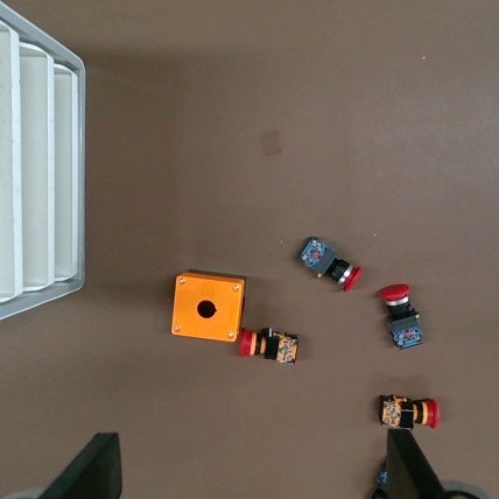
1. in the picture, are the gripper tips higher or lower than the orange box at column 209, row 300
Lower
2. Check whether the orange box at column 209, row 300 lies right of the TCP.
No
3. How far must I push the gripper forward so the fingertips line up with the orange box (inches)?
Approx. 14.5 inches
